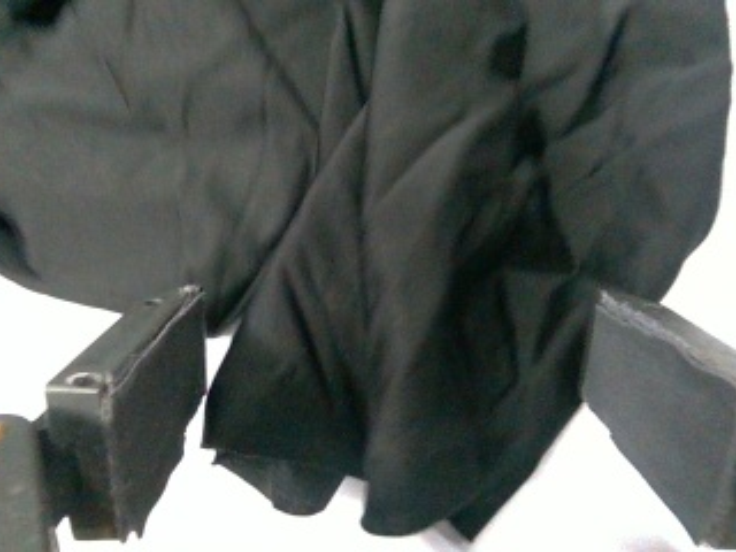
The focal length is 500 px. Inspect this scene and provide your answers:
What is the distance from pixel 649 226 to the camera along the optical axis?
0.407 feet

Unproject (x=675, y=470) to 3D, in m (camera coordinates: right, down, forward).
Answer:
(0.044, 0.028, 0.074)

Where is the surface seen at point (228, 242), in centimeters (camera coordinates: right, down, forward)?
(-4.3, -1.0, 15.3)

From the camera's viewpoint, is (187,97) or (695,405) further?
(187,97)

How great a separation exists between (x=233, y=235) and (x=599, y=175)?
0.103m

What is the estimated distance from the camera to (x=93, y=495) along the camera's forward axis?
2.53 inches

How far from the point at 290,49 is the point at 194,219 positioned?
0.065 meters

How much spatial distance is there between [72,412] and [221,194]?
0.108 meters

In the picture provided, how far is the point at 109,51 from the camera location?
6.91 inches

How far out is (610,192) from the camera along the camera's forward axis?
4.90 inches

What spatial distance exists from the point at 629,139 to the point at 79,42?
0.188 m

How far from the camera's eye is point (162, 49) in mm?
171

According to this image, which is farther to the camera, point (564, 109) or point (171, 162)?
point (171, 162)

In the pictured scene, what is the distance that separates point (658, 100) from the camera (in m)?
0.128

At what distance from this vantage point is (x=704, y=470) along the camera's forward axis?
6.9cm

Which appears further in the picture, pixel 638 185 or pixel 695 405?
pixel 638 185

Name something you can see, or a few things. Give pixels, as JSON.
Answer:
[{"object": "garment", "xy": [399, 380]}]

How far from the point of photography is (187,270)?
0.157 meters
